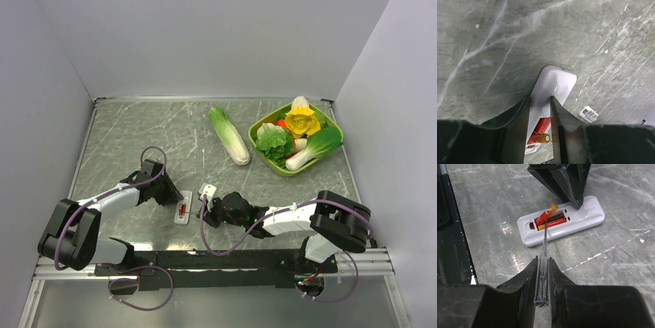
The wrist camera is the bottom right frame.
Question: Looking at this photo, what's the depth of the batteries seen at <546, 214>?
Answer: ~7.3 in.

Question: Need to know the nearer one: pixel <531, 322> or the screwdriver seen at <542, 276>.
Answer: Pixel <531, 322>.

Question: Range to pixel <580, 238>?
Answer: ~8.3 in.

